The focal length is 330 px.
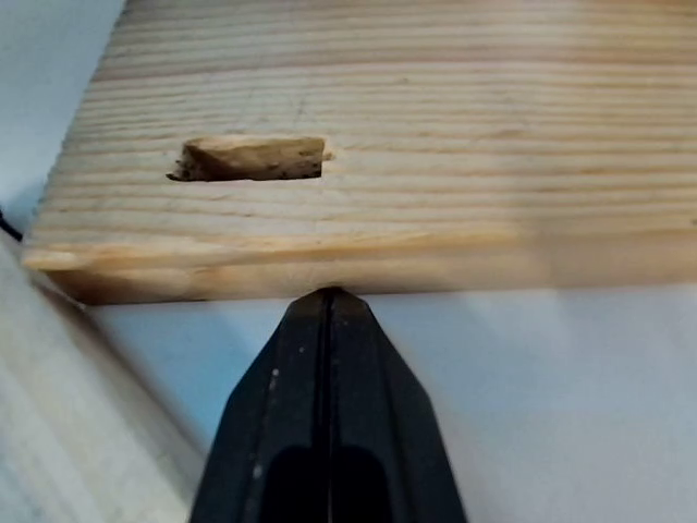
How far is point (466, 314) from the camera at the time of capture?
0.094 meters

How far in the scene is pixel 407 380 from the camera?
0.215ft

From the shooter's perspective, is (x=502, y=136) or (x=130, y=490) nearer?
(x=130, y=490)

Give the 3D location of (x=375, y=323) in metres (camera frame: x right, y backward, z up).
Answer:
(0.009, -0.081, -0.010)

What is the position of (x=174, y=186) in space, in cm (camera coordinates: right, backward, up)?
(-4.4, -8.9, 2.5)

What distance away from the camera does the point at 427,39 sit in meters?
0.108

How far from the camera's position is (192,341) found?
92 millimetres

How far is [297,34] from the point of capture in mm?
113

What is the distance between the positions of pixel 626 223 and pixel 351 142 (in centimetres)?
7.2

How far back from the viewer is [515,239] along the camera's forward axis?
0.079m

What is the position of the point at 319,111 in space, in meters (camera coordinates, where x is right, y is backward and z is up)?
(-0.006, -0.099, 0.050)

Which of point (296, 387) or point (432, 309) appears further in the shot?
point (432, 309)

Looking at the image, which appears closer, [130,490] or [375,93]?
[130,490]

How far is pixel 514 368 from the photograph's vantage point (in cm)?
8.6

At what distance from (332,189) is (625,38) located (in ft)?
0.369

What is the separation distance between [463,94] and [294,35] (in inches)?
2.39

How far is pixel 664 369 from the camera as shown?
86 mm

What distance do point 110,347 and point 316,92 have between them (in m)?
0.096

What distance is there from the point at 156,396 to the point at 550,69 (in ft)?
0.483

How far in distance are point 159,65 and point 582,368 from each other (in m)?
0.157

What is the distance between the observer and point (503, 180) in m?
0.085
